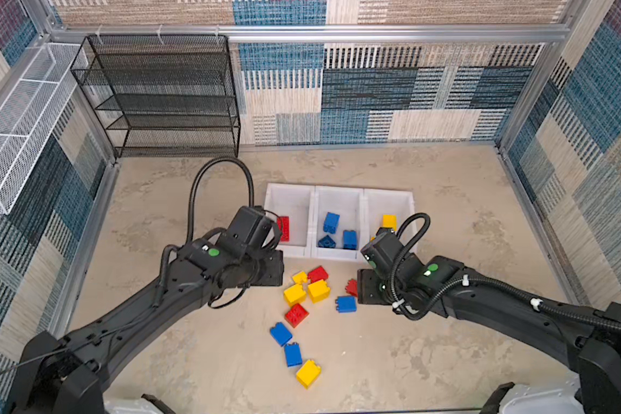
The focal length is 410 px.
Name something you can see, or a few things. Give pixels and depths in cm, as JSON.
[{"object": "red lego", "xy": [319, 274], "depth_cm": 95.2}, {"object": "black wire mesh shelf", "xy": [149, 96], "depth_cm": 111.3}, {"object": "yellow lego", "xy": [309, 372], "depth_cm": 81.0}]
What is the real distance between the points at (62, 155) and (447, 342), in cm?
99.9
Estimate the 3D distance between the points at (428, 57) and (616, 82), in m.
0.396
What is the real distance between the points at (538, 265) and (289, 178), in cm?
66.1
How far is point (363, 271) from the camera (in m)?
0.781
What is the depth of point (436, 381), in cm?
81.9
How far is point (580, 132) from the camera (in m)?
0.942
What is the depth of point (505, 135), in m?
1.221
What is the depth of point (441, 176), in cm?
114.8
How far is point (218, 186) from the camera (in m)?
1.147
